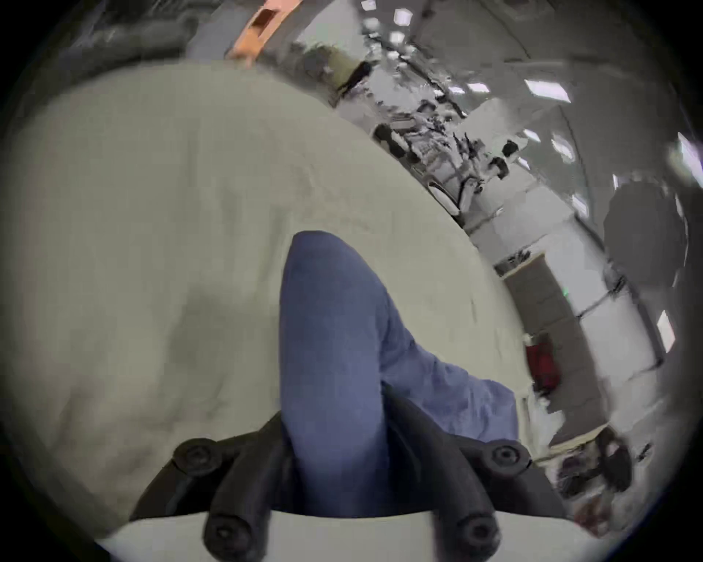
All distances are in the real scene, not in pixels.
**Please estimate how far pixel (477, 284) lies from pixel (515, 202).**
3185 millimetres

**Tell me the distance from the camera to pixel (316, 171).**
334 millimetres

**How do pixel (262, 197) and pixel (266, 298) compare, which is closer to the camera?**
pixel (266, 298)

**Estimate depth: pixel (477, 284).**
616 millimetres

**I'm wondering how far pixel (266, 298) is from pixel (262, 197).**
132 millimetres

**Range to pixel (464, 348)?**
334 millimetres

